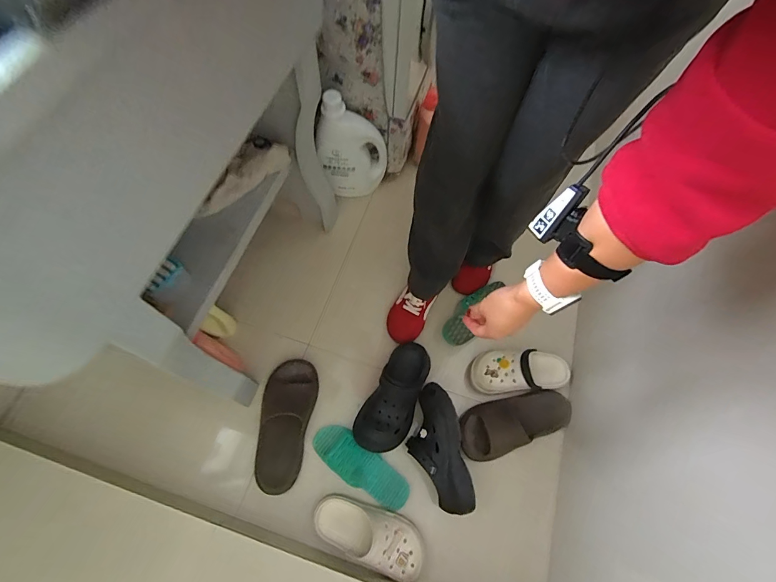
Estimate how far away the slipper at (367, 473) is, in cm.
82.0
